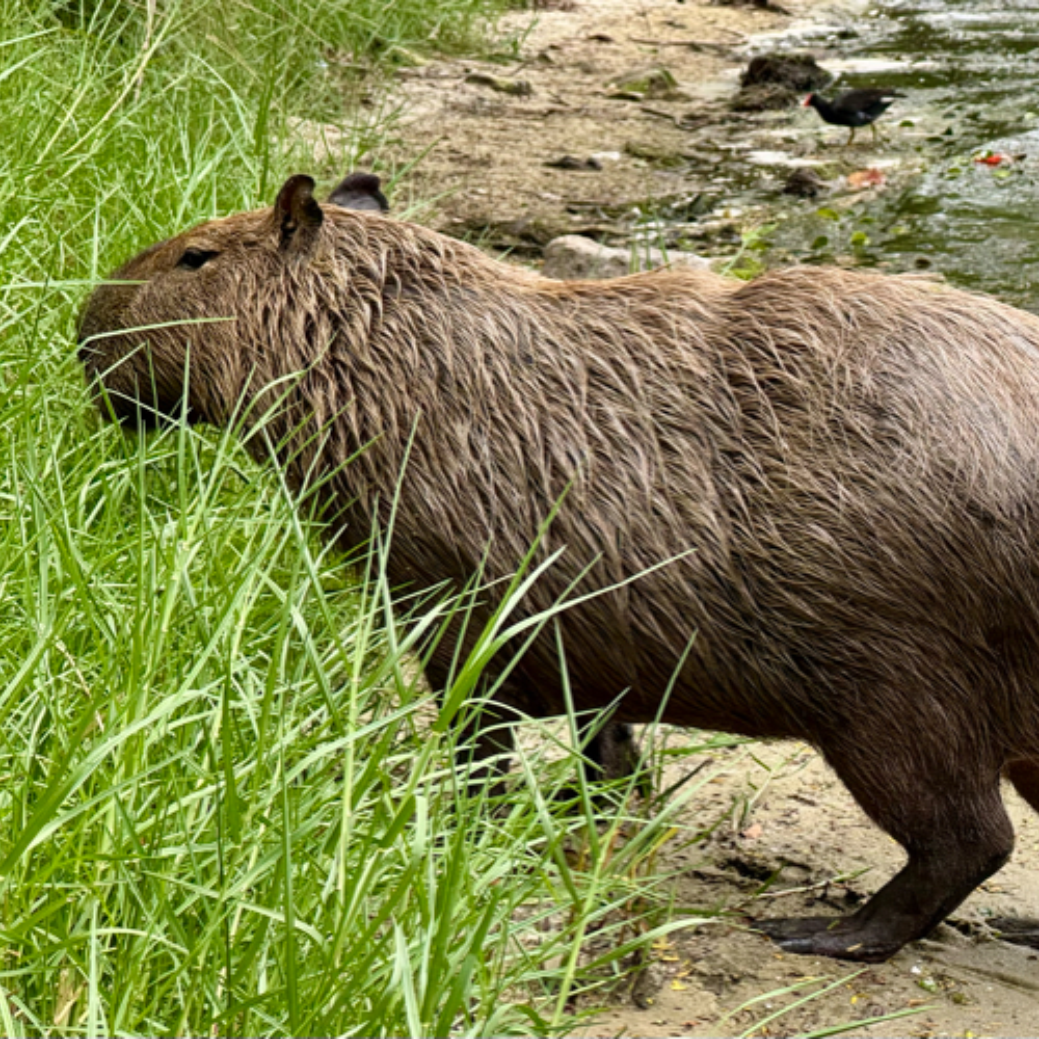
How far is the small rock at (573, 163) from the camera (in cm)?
907.0
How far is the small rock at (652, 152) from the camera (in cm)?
955.5
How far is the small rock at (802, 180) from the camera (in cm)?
879.7
